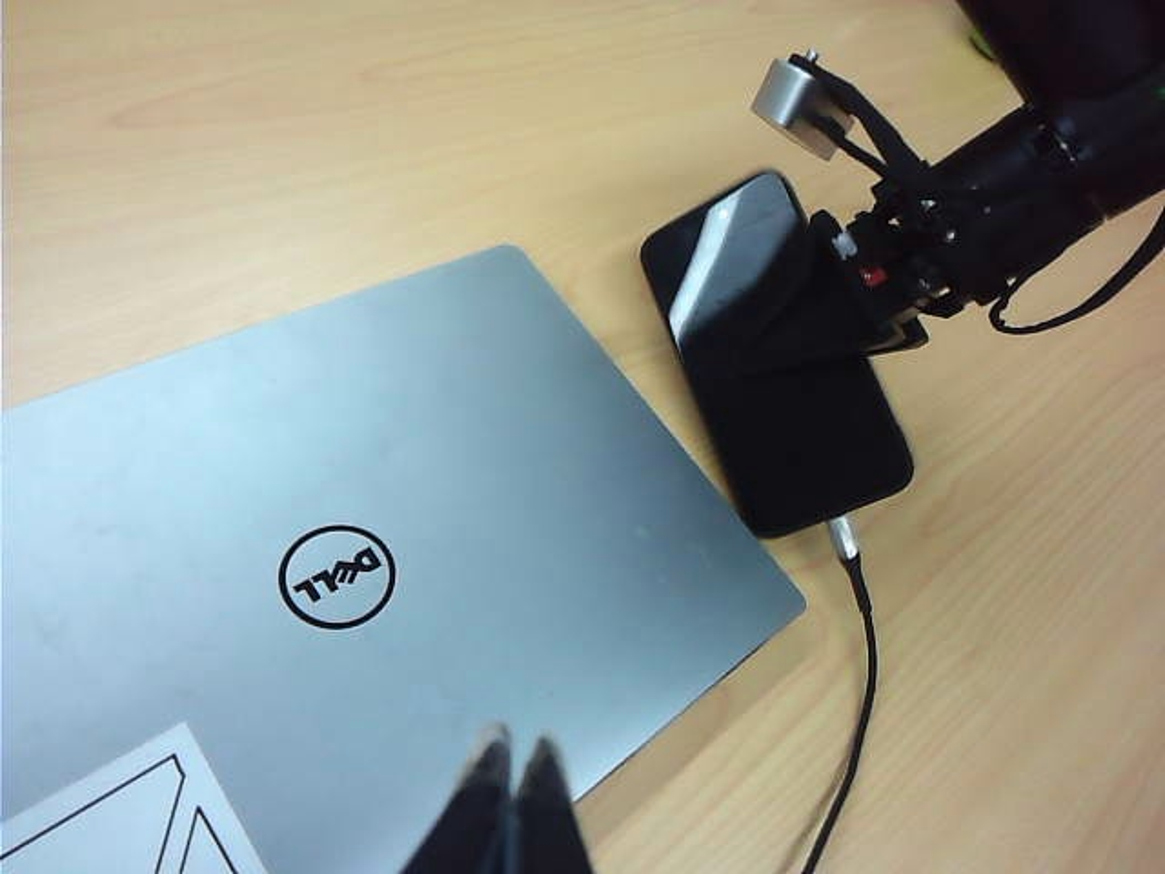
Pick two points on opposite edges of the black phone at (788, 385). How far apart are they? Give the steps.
True size ≈ 16.3 cm
Edges: (714, 197), (840, 513)
Apparent size = √((840 − 714)² + (513 − 197)²) = 340 px
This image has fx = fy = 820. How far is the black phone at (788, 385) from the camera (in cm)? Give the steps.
Depth = focal length × true size / apparent size = 820 × 16.3 / 340 = 39.3 cm
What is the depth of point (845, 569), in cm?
39.0
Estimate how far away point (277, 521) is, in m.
0.305
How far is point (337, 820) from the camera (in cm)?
26.1
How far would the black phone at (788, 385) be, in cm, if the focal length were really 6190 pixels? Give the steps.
Depth = focal length × true size / apparent size = 6190 × 16.3 / 340 = 296.8 cm
